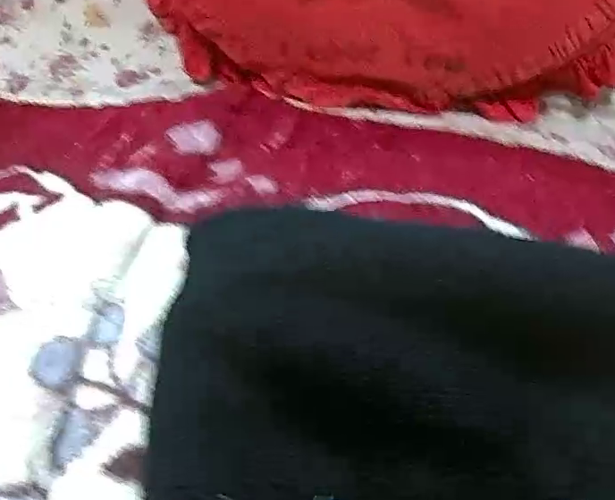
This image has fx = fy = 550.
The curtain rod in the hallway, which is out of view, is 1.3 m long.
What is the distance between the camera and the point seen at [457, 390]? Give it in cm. That's 13.9 cm.
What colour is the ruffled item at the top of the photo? Bright red.
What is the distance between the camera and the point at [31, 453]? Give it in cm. The camera is 17.6 cm from the point at [31, 453].
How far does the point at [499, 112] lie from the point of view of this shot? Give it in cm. Somewhere near 41.9 cm.
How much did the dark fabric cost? Can't tell from the photo.
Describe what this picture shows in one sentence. A dark piece of fabric lies on a dark red, white and grey patterned blanket, with a bright red ruffled cushion or cloth near the top.
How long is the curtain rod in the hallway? 1.3 m
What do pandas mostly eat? Pandas mostly eat bamboo.
